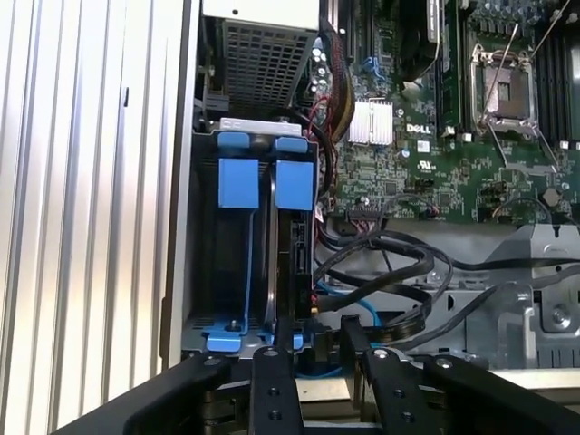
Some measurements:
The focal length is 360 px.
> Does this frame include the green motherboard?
yes
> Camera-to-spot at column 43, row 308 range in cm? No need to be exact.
30 cm
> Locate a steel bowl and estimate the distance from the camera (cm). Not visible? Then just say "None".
None
